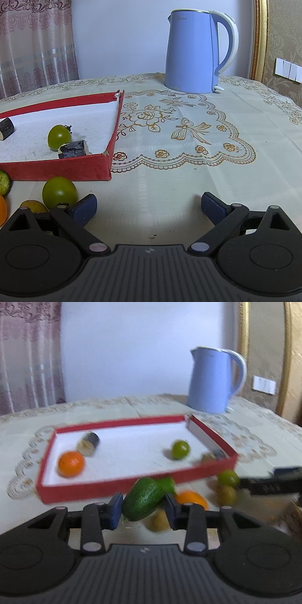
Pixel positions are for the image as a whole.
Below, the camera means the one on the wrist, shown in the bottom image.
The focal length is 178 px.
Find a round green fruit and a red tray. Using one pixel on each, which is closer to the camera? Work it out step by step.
Round green fruit: pixel (180, 450), depth ≈ 29.8 cm
Red tray: pixel (92, 492), depth ≈ 21.4 cm
Compare the depths: 21.4 < 29.8
Closer to the camera: red tray
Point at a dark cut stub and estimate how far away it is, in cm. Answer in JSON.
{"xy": [89, 444], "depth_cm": 29.1}
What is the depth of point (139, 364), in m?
1.071
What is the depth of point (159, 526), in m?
0.175
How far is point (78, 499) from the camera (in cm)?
21.5
